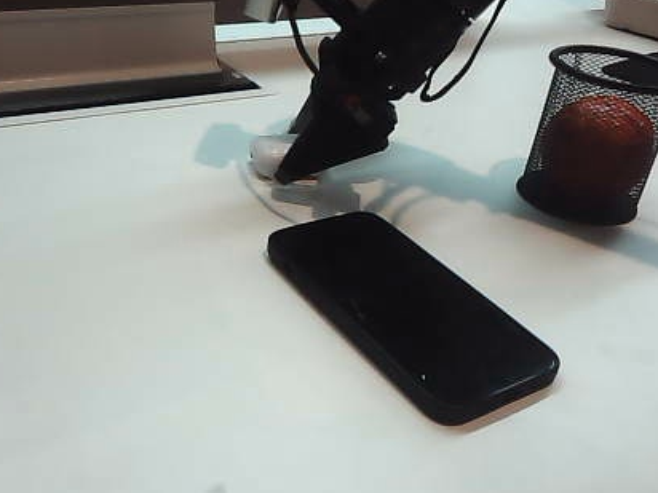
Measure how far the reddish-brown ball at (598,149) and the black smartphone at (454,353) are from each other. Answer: 20.9 cm
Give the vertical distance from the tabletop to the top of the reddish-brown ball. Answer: 8.0 cm
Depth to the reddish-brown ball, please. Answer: 47.1 cm
